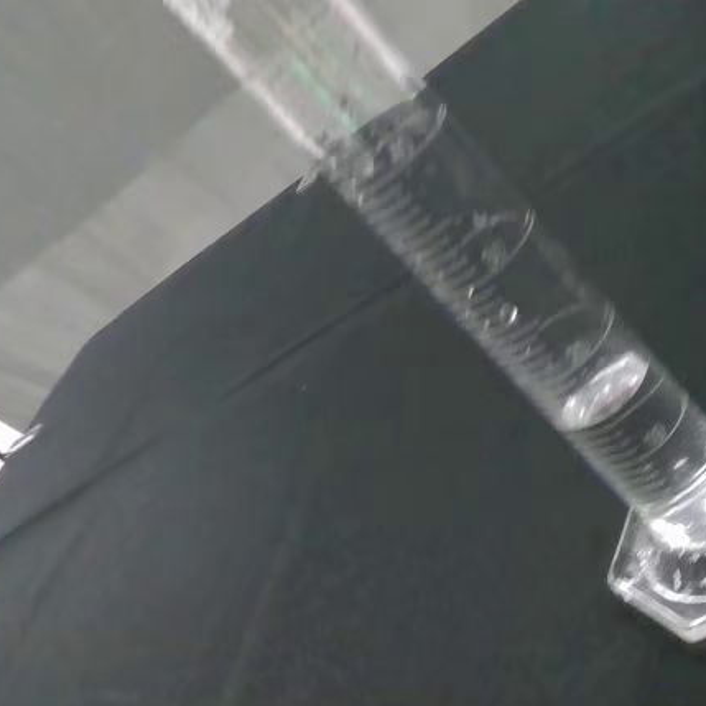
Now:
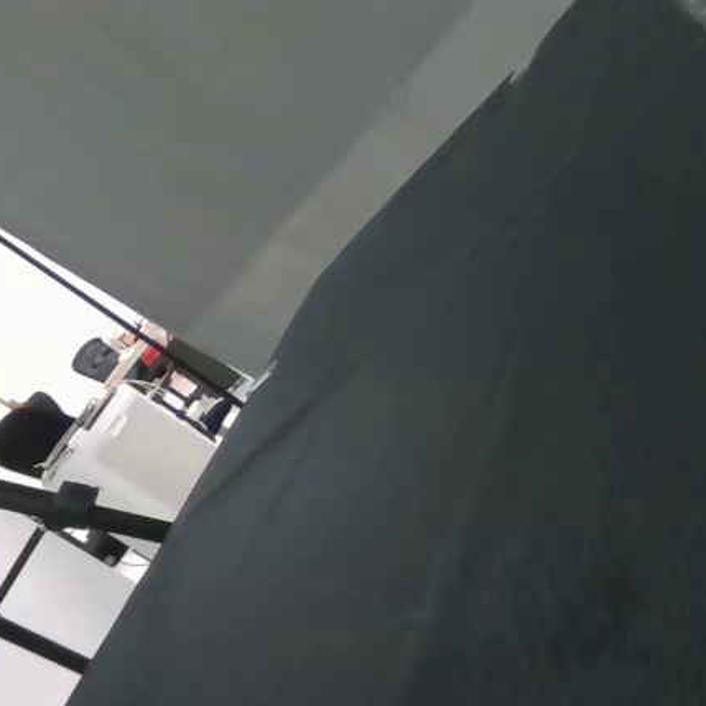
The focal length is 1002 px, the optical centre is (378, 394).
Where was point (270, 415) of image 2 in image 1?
[35, 485]
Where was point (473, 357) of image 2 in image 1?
[263, 480]
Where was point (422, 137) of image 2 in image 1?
[194, 189]
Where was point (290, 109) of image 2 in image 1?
[59, 143]
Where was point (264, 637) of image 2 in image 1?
out of view
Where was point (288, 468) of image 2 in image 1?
[62, 554]
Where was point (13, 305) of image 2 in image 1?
out of view
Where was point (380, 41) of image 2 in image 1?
[160, 93]
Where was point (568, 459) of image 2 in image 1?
[354, 608]
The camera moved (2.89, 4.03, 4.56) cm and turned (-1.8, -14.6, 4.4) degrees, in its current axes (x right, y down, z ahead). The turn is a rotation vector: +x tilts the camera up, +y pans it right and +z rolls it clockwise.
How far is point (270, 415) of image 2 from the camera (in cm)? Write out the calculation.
Same point in image 1: (35, 485)
Lens distortion: small
Corrected for the turn = (35, 485) rotated by (1.8, 14.6, -4.4) degrees = (309, 465)
Parallax in y = 465 - 415 = 50 px
Pixels from centre = 465 - 394 = 71 px
Depth = (focal length * move down - pixels from centre * move ahead) / parallax = (1002 * 4.03 - 71 * 4.56) / 50 = (4038.06 - 323.76) / 50 = 3714.3 / 50 = 74.3 cm
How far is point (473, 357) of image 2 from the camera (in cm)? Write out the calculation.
Same point in image 1: (263, 480)
Lens distortion: small
Corrected for the turn = (263, 480) rotated by (1.8, 14.6, -4.4) degrees = (525, 447)
Parallax in y = 447 - 357 = 90 px
Pixels from centre = 447 - 394 = 53 px
Depth = (focal length * move down - pixels from centre * move ahead) / parallax = (1002 * 4.03 - 53 * 4.56) / 90 = (4038.06 - 241.68) / 90 = 3796.38 / 90 = 42.2 cm
